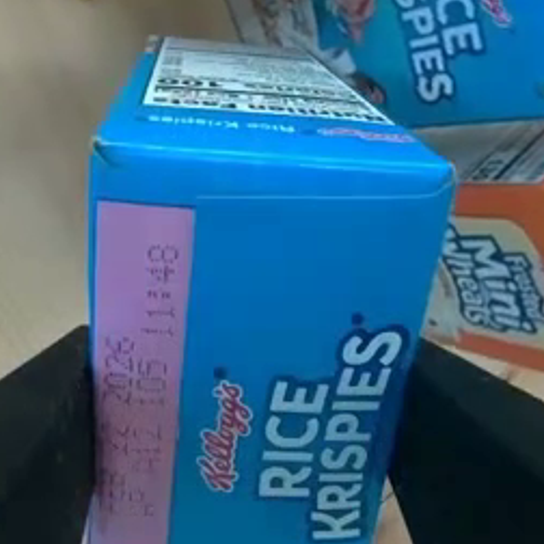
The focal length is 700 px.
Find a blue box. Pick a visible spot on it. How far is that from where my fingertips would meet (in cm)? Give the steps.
Where the fingertips would meet: pixel (248, 361), depth ≈ 11.0 cm
Blue box: pixel (266, 342), depth ≈ 8.7 cm
Ahead = object depth − fingertip depth = 8.7 − 11.0 = -2.3 cm
Right of the fingertips ≈ 0.0 cm
Down from the fingertips ≈ -0.6 cm
Straight-line distance = √(ahead² + right² + down²) = √((-2.3)² + 0.0² + (-0.6)²) = 2.4 cm
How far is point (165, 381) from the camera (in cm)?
8.9
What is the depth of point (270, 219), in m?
0.08
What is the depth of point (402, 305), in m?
0.09
